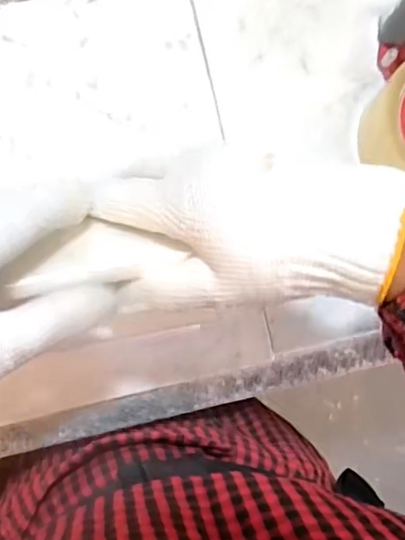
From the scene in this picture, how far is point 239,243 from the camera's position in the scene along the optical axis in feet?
0.86

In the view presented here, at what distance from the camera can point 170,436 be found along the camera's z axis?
359 mm

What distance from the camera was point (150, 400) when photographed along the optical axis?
42.1 cm

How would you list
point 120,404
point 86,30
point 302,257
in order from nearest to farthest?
point 302,257 → point 120,404 → point 86,30

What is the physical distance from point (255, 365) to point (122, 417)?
11.0cm

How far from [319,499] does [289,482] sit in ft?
0.06

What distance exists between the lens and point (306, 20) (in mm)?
503

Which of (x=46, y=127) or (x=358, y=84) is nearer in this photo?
(x=46, y=127)

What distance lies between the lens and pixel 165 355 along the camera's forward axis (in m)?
0.42

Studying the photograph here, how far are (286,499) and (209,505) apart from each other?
0.04 meters

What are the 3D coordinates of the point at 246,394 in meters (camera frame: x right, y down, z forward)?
(0.035, 0.101, 0.441)

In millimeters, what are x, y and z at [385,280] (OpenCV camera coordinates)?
(77, 7, 251)

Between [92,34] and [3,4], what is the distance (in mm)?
71

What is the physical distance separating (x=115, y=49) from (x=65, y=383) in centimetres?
25.7

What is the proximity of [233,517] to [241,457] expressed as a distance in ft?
0.41

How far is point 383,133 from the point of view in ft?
1.48

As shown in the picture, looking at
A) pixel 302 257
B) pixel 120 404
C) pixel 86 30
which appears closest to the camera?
pixel 302 257

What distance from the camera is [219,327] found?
431mm

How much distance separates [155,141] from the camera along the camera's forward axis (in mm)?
453

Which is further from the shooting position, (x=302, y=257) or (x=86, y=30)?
(x=86, y=30)

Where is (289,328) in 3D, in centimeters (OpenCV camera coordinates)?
(6.6, 4.9, 44.5)

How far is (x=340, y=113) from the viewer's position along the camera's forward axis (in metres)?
0.49

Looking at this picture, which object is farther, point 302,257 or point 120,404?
point 120,404
